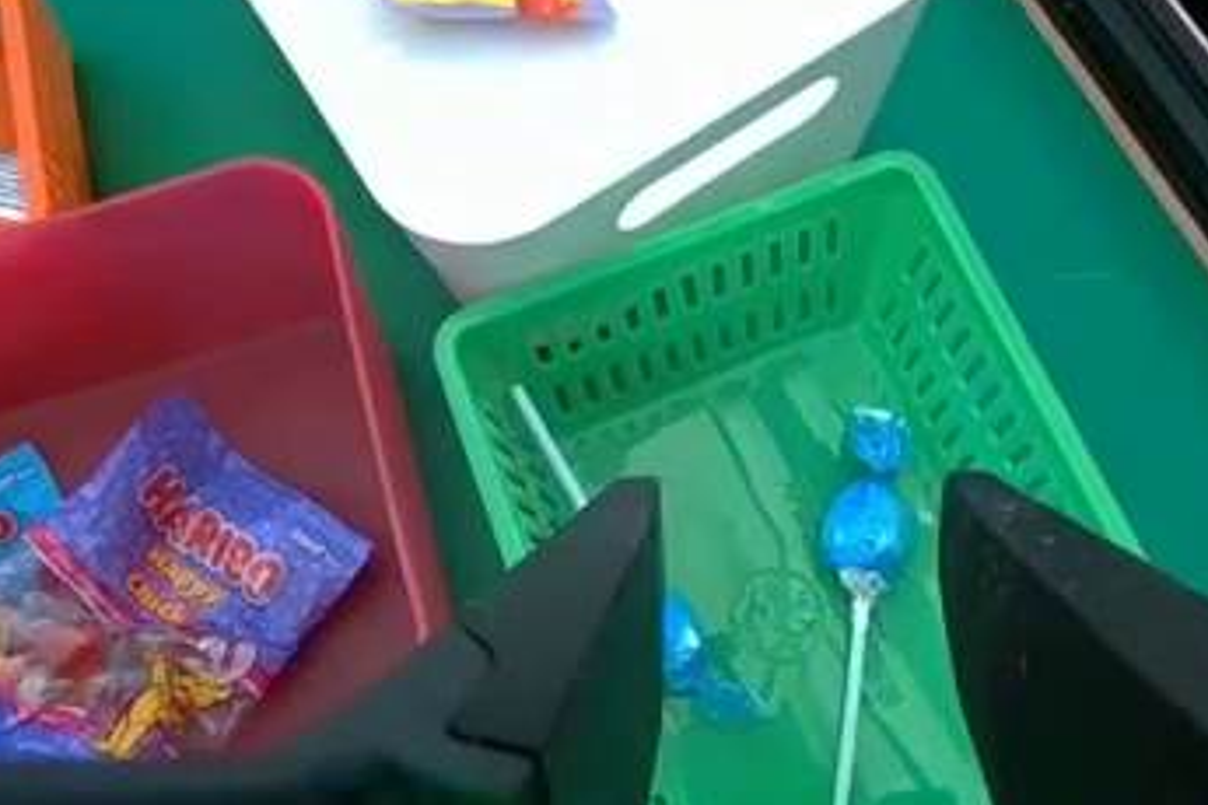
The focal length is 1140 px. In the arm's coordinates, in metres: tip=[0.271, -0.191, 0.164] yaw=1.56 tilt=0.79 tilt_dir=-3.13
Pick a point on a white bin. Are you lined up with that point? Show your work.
White bin: at (544, 141)
Going straight down, the gripper lands at: (752, 736)
Error right in the image ~ -0.054 m
Error up in the image ~ 0.156 m
Image right, in the arm's axes = (cos(yaw), sin(yaw)) = (cos(1.56), sin(1.56)) = (0.011, 1.000)
Image up, in the arm's axes = (-sin(yaw), cos(yaw)) = (-1.000, 0.011)
Move = error right * image right + error up * image up = -0.054 * (0.011, 1.000) + 0.156 * (-1.000, 0.011) = (-0.157, -0.052) m
Target = tip + move = (0.271, -0.191) + (-0.157, -0.052) = (0.114, -0.243) m
Length of the move = sqrt((-0.157)**2 + (-0.052)**2) = 0.165 m
Lined up (within 0.02 m)? 0.165 >= 0.02, so no
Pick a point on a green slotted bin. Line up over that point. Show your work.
Green slotted bin: at (702, 351)
Going straight down, the gripper lands at: (752, 736)
Error right in the image ~ -0.010 m
Error up in the image ~ 0.089 m
Image right, in the arm's axes = (cos(yaw), sin(yaw)) = (cos(1.56), sin(1.56)) = (0.011, 1.000)
Image up, in the arm's axes = (-sin(yaw), cos(yaw)) = (-1.000, 0.011)
Move = error right * image right + error up * image up = -0.010 * (0.011, 1.000) + 0.089 * (-1.000, 0.011) = (-0.089, -0.009) m
Target = tip + move = (0.271, -0.191) + (-0.089, -0.009) = (0.182, -0.200) m
Length of the move = sqrt((-0.089)**2 + (-0.009)**2) = 0.089 m
Lined up already (within 0.02 m)? 0.089 >= 0.02, so no
